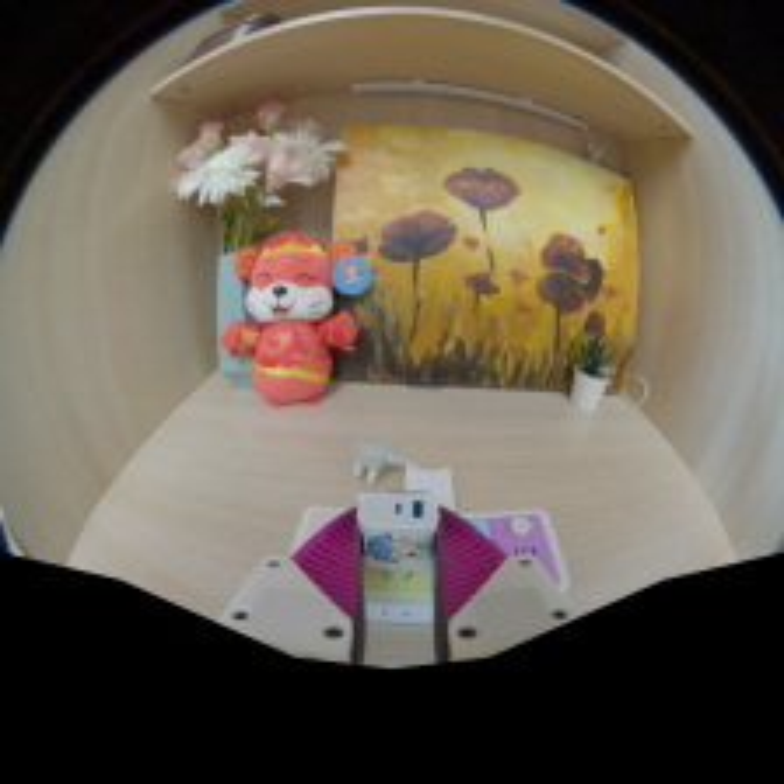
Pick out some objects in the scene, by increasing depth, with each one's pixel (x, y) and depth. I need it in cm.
1. white plug: [372, 456], 26.1 cm
2. pink and white flower: [302, 159], 28.7 cm
3. red plush tiger toy: [292, 334], 35.4 cm
4. light blue vase: [232, 306], 36.5 cm
5. small potted plant: [593, 351], 37.6 cm
6. yellow flower painting: [488, 253], 37.6 cm

